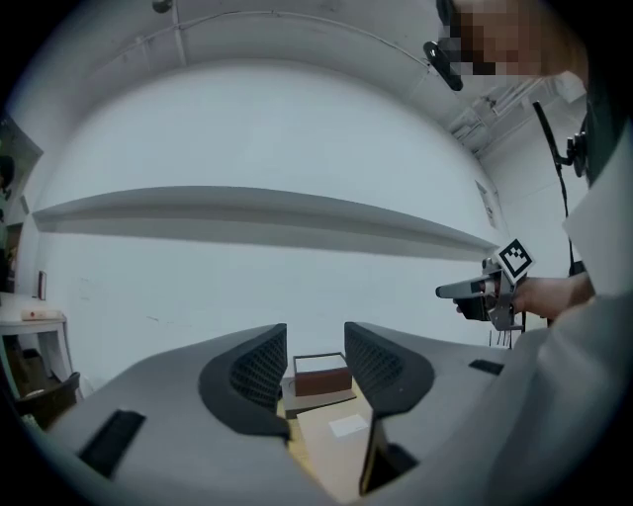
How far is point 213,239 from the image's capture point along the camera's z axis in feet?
1.767

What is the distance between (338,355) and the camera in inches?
21.88

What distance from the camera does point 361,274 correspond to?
2.242ft

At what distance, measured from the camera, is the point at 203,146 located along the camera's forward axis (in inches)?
16.94

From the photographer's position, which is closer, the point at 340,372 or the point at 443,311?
the point at 340,372

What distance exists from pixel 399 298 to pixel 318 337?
0.462 metres

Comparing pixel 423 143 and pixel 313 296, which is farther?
pixel 423 143

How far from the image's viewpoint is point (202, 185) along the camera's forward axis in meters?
0.408

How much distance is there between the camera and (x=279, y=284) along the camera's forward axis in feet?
1.892

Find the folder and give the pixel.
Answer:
(336, 445)

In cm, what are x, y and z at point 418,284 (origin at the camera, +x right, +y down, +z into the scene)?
(59.7, 18.2, 78.0)

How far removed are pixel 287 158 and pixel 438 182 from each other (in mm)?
962

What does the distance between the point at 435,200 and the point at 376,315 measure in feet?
2.427

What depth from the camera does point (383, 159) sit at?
0.653 metres

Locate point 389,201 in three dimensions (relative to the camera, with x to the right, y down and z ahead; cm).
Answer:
(31.1, -22.9, 59.9)

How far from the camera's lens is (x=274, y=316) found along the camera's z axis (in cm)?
54.6

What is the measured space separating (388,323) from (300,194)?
718 mm

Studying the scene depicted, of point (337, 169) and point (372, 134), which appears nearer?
point (337, 169)
